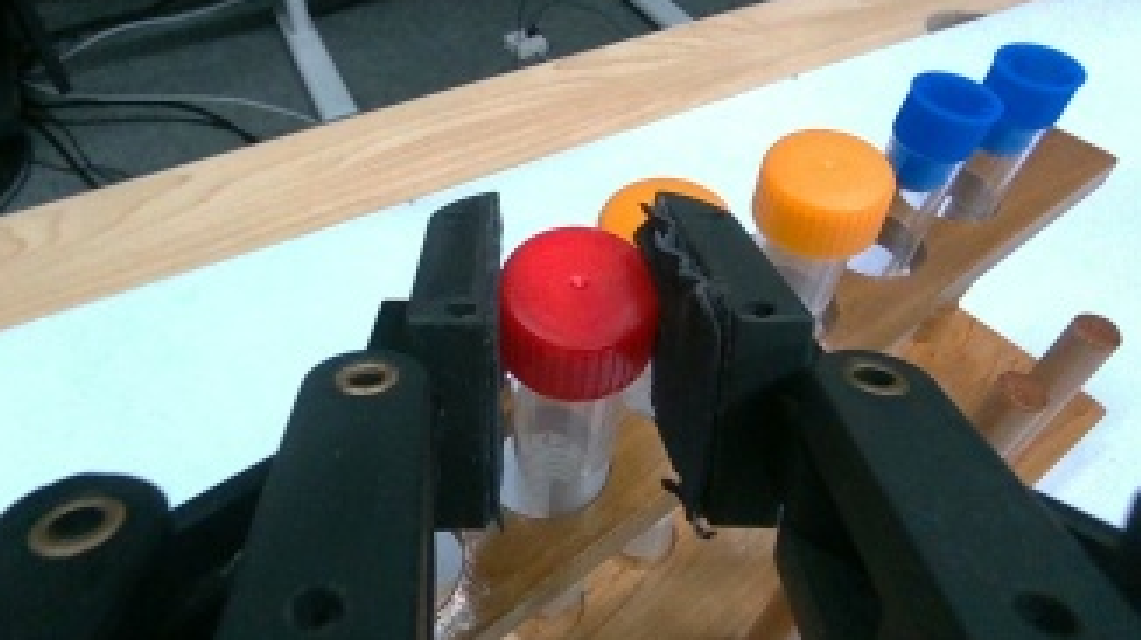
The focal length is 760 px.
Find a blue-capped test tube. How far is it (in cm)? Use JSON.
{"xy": [1037, 75], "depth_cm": 14.8}
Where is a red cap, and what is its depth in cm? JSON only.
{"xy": [579, 302], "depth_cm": 9.1}
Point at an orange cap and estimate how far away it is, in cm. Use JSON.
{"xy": [827, 183], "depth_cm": 12.1}
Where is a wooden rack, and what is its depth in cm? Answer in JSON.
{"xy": [698, 603], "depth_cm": 17.8}
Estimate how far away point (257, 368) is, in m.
0.251
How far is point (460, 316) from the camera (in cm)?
7.7
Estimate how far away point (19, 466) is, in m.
0.228
